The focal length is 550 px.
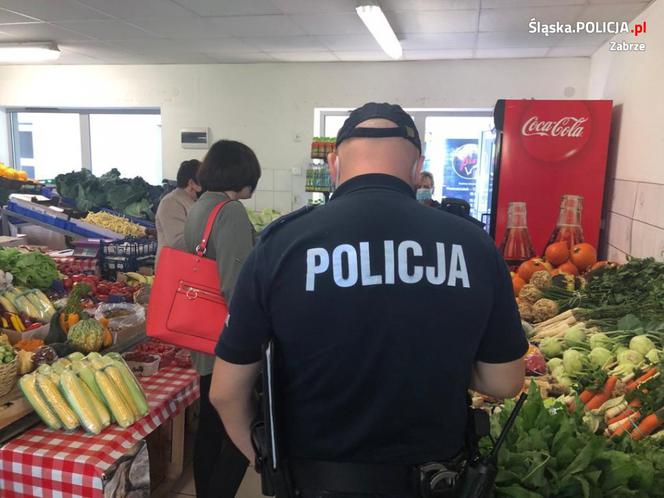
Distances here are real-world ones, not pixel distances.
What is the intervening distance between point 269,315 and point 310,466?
0.36 m

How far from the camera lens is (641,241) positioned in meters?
3.97

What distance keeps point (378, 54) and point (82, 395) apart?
5.39m

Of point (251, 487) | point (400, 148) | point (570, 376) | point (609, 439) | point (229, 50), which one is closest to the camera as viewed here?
point (400, 148)

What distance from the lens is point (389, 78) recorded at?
6.91m

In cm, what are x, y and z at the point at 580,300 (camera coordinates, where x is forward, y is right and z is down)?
(329, 147, 31)

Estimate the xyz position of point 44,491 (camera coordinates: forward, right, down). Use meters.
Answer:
(1.98, -1.03, 0.87)

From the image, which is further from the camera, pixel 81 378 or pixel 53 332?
pixel 53 332

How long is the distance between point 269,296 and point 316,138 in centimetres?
516

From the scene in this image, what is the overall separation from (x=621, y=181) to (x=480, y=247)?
156 inches

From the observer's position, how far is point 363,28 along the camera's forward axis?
5305mm

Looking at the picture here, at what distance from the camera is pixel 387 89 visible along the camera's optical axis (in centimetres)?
694

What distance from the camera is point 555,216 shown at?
4.70 m

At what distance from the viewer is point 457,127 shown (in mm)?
7289

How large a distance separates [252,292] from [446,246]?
420mm

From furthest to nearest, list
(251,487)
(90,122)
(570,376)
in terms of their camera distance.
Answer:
(90,122), (251,487), (570,376)

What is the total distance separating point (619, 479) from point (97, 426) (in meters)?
1.78

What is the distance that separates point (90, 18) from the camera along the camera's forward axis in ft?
17.2

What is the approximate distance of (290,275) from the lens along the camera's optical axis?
1.15 m

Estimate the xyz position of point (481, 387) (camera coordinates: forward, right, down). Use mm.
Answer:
(1346, 363, 336)

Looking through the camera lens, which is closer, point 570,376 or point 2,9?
point 570,376

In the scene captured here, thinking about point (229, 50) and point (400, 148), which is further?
point (229, 50)

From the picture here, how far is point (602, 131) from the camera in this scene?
15.1ft
